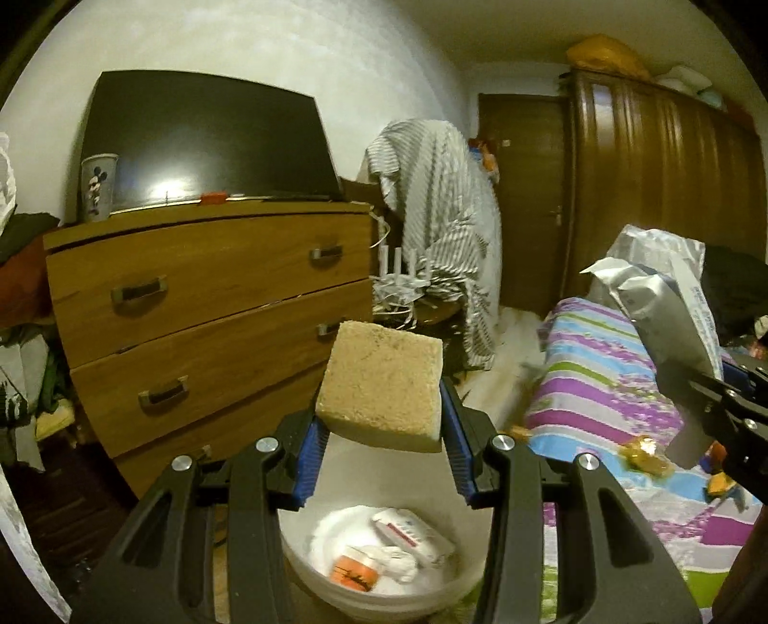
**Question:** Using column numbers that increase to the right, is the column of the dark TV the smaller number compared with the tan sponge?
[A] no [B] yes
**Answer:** [B]

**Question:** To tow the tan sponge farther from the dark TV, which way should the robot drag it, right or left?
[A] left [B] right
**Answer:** [B]

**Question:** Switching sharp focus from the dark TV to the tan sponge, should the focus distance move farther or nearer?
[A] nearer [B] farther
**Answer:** [A]

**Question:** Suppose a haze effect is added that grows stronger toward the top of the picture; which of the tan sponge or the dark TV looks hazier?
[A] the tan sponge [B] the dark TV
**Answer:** [B]

